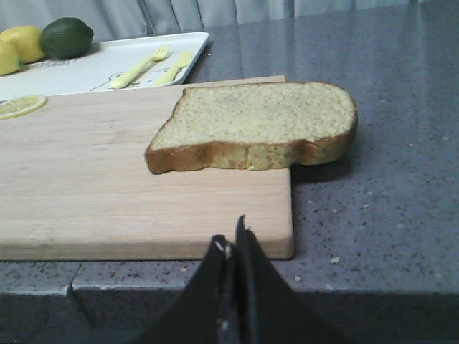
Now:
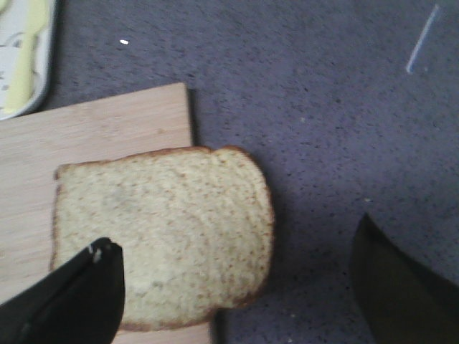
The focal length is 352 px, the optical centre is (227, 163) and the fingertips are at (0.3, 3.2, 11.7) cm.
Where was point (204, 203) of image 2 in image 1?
[295, 101]
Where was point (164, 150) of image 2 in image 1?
[267, 82]
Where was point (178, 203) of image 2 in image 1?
[274, 100]
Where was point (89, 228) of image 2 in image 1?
[201, 108]
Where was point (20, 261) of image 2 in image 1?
[138, 136]
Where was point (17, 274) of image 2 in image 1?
[134, 141]
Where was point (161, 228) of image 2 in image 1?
[258, 108]
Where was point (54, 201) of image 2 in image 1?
[179, 99]
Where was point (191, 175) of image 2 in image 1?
[287, 91]
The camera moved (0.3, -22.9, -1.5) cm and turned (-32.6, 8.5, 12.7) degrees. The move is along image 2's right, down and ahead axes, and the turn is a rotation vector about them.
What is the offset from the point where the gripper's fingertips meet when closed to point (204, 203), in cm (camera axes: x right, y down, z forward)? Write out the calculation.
In image 1: (295, 101)
Lens distortion: small
Corrected for the turn = (295, 101) rotated by (32.6, -8.5, -12.7) degrees = (207, -169)
Shift in y = -169 - 203 = -372 px
Pixels from centre = -169 - 163 = -332 px
Depth = (focal length * move down - pixels from centre * move ahead) / shift = (352 * (-22.9) - (-332) * (-1.5)) / (-372) = (-8060.8 - 498) / (-372) = -8558.8 / (-372) = 23.0 cm
Right of the camera = (x - centre x) * depth / focal length = (204 - 227) * 23.0 / 352 = -1.5 cm
Down from the camera = (y - centre y) * depth / focal length = (203 - 163) * 23.0 / 352 = 2.6 cm
From the fingertips = (right, down, depth) - fingertips = (-1.5, 2.6, 23.0) - (0.3, 3.2, 11.7) = (-1.8, -0.6, 11.3) cm
Between the fingers? no
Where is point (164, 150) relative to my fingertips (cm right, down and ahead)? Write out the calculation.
In image 1: (267, 82)
Lens distortion: small
Corrected for the turn = (267, 82) rotated by (32.6, -8.5, -12.7) degrees = (164, -198)
Shift in y = -198 - 150 = -348 px
Pixels from centre = -198 - 163 = -361 px
Depth = (focal length * move down - pixels from centre * move ahead) / shift = (352 * (-22.9) - (-361) * (-1.5)) / (-348) = (-8060.8 - 541.5) / (-348) = -8602.3 / (-348) = 24.7 cm
Right of the camera = (x - centre x) * depth / focal length = (164 - 227) * 24.7 / 352 = -4.4 cm
Down from the camera = (y - centre y) * depth / focal length = (150 - 163) * 24.7 / 352 = -0.9 cm
From the fingertips = (right, down, depth) - fingertips = (-4.4, -0.9, 24.7) - (0.3, 3.2, 11.7) = (-4.7, -4.1, 13.0) cm
Between the fingers? no
